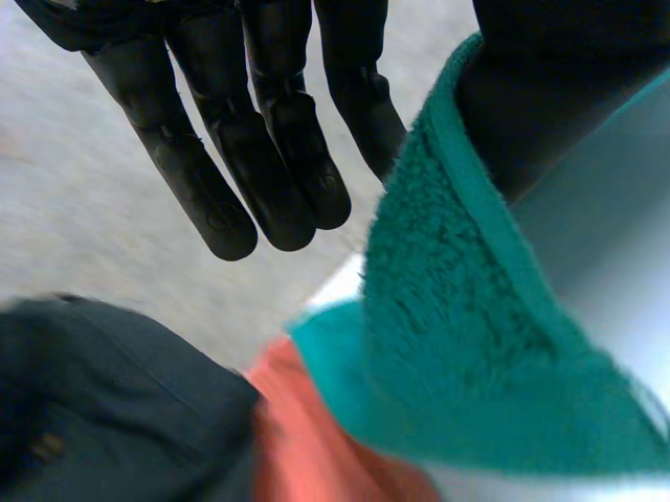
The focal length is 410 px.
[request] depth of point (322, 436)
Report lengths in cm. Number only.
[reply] 27.9
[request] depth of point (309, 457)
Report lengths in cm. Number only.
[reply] 26.7
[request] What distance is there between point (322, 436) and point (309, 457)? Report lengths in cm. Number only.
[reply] 1.7
